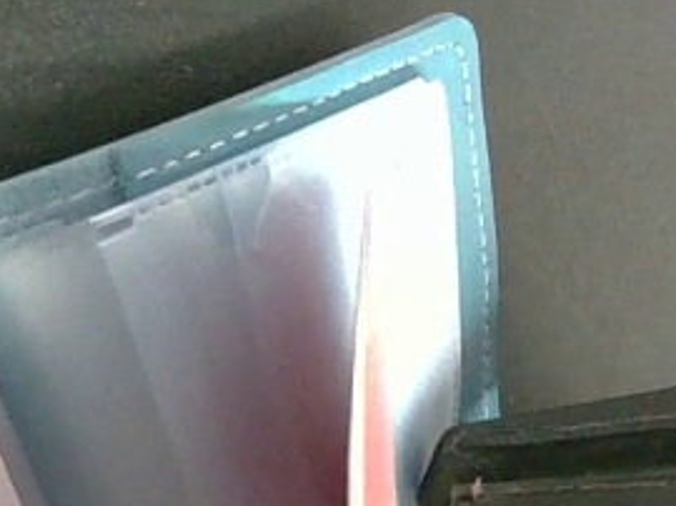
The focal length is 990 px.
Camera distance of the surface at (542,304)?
The camera depth at the surface at (542,304) is 0.173 meters.
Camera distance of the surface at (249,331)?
The camera depth at the surface at (249,331) is 0.112 meters.
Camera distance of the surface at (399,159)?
The camera depth at the surface at (399,159) is 0.130 meters.
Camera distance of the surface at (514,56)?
The camera depth at the surface at (514,56) is 0.162 meters.
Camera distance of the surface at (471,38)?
The camera depth at the surface at (471,38) is 0.145 meters.
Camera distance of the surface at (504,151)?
The camera depth at the surface at (504,151) is 0.161 meters.
